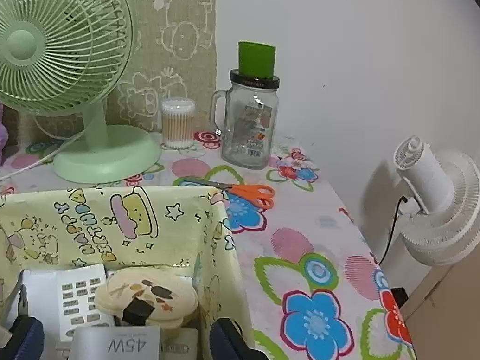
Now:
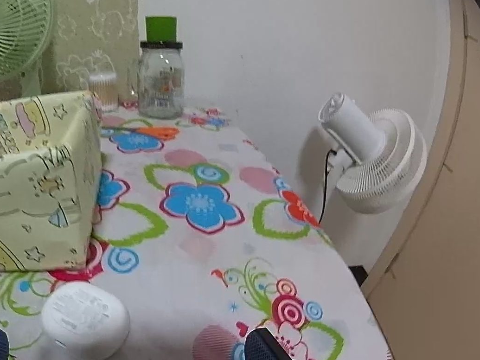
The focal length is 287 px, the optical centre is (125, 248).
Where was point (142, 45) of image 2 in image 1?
[233, 78]
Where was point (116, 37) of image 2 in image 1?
[190, 54]
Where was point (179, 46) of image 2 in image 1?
[276, 84]
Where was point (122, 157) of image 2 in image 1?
hidden
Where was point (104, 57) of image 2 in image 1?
[175, 77]
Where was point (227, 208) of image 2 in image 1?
[339, 329]
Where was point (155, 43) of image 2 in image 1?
[250, 79]
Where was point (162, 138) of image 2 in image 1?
[260, 205]
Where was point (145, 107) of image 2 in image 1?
[232, 153]
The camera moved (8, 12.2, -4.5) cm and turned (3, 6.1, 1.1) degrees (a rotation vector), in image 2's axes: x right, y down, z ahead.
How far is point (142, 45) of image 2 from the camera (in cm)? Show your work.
Same point in image 1: (233, 78)
Lens distortion: too large to triangulate
Depth ≈ 38.9 cm
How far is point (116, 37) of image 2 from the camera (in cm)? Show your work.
Same point in image 1: (190, 54)
Lens distortion: too large to triangulate
Depth ≈ 47.4 cm
